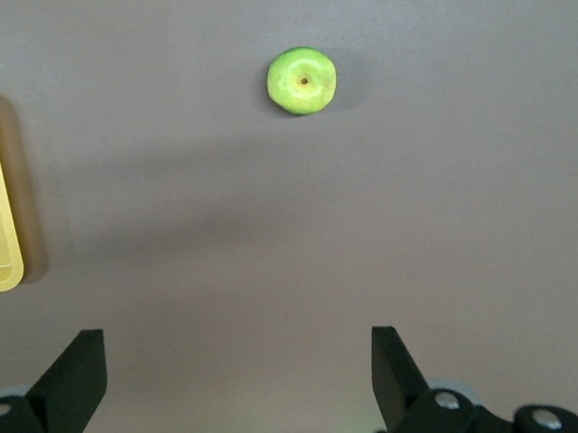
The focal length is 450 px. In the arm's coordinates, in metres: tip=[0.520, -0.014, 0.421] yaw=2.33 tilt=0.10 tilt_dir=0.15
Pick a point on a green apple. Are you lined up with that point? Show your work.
Green apple: pixel (301, 82)
Going straight down, the gripper lands at: (275, 153)
Offset right in the picture ≈ 0.032 m
Offset up in the picture ≈ 0.089 m
Picture right, in the arm's axes = (cos(yaw), sin(yaw)) = (cos(2.33), sin(2.33)) = (-0.688, 0.725)
Picture up, in the arm's axes = (-sin(yaw), cos(yaw)) = (-0.725, -0.688)
Move = offset right × picture right + offset up × picture up = 0.032 × (-0.688, 0.725) + 0.089 × (-0.725, -0.688) = (-0.087, -0.038) m
New position = tip + move = (0.520, -0.014) + (-0.087, -0.038) = (0.433, -0.052) m
Length of the move = √((-0.087)² + (-0.038)²) = 0.095 m
Lined up (within 0.02 m)? 0.095 ≥ 0.02, so no
